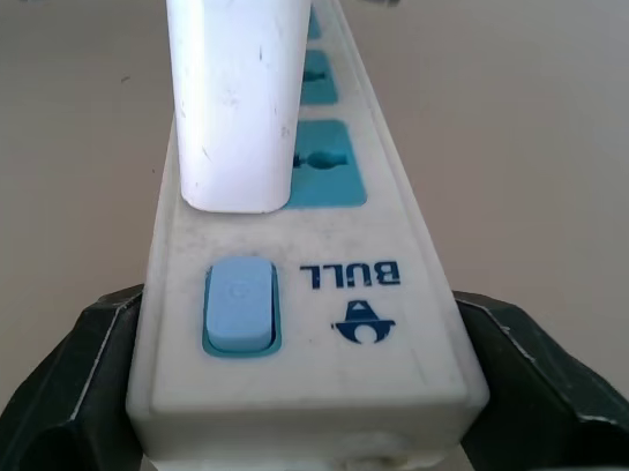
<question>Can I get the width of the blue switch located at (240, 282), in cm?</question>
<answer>1.1 centimeters</answer>
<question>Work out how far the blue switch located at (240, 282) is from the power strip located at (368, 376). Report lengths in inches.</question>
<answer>It comes to 1.0 inches.</answer>
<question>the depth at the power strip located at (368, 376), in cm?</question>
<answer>Close to 7.1 centimeters.</answer>
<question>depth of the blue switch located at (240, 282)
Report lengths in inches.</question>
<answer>Estimated at 3.2 inches.</answer>
